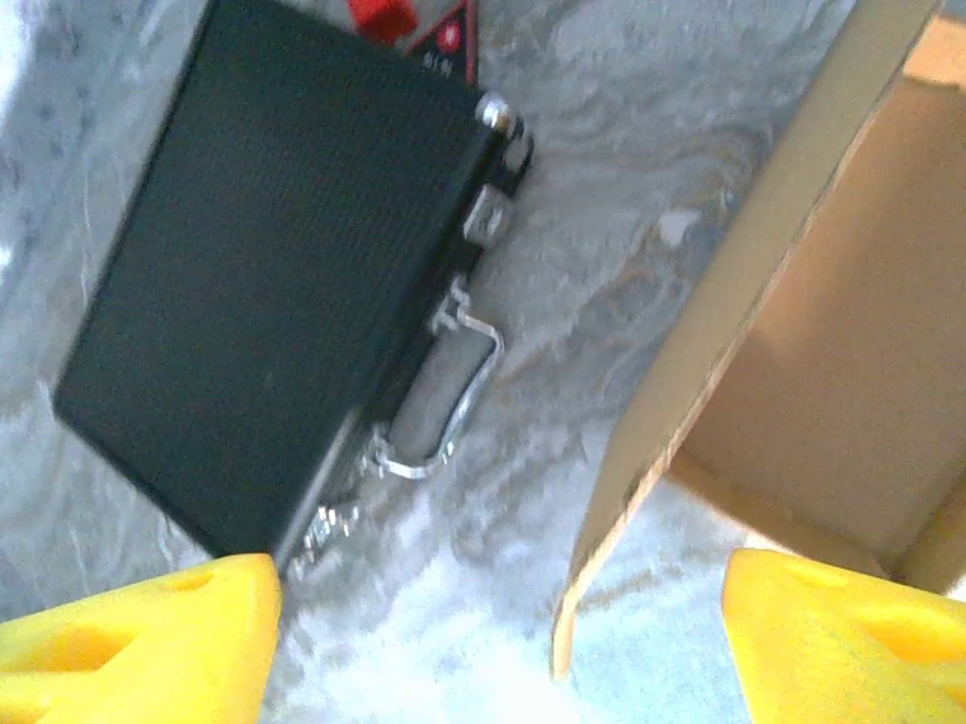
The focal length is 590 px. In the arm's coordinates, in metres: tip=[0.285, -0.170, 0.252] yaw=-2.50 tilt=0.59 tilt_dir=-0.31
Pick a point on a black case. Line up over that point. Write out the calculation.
Black case: at (257, 285)
Spot straight below the gripper: (660, 441)
Gap right in the picture ≈ -0.204 m
Gap up in the picture ≈ 0.084 m
Picture right, in the arm's axes = (cos(yaw), sin(yaw)) = (cos(-2.50), sin(-2.50)) = (-0.801, -0.598)
Picture up, in the arm's axes = (-sin(yaw), cos(yaw)) = (0.598, -0.801)
Move = gap right × picture right + gap up × picture up = -0.204 × (-0.801, -0.598) + 0.084 × (0.598, -0.801) = (0.214, 0.055) m
New position = tip + move = (0.285, -0.170) + (0.214, 0.055) = (0.499, -0.115) m
Length of the move = √(0.214² + 0.055²) = 0.221 m
Lined up already (within 0.02 m)? 0.221 ≥ 0.02, so no
